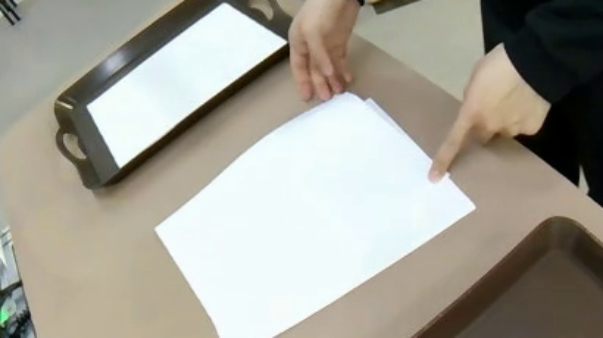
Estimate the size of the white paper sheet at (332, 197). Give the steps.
Physical span ~ 29.9 cm
Opposite edges: (193, 287), (415, 145)
Span in the image = sqrt((415 - 193)**2 + (287 - 145)**2) = 264 px
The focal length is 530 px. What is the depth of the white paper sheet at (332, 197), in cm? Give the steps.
Depth = focal length * physical span / span in the image = 530 * 29.9 / 264 = 60.0 cm
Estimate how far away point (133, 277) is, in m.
0.644
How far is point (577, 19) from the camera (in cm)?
39.2
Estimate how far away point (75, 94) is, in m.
0.900
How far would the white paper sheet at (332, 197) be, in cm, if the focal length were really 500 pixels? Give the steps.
Depth = focal length * physical span / span in the image = 500 * 29.9 / 264 = 56.6 cm
